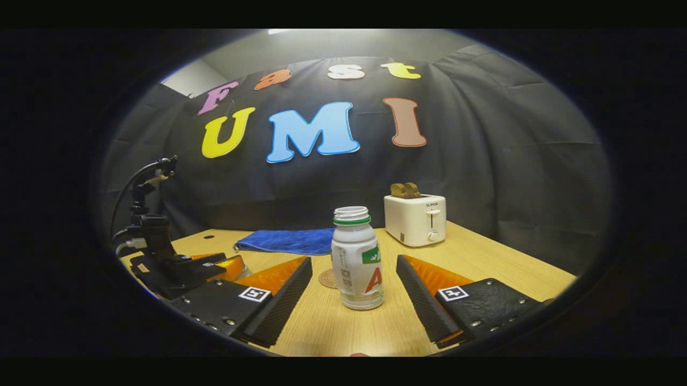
Measured across, the bottle comes to 60 millimetres.
Measured in 3D, the distance from the white toaster at x=414, y=215 to the round coaster at x=328, y=280 is 257 millimetres.
For the round coaster versus the white toaster, the deeper object is the white toaster.
The distance from the camera to the bottle is 195 millimetres.
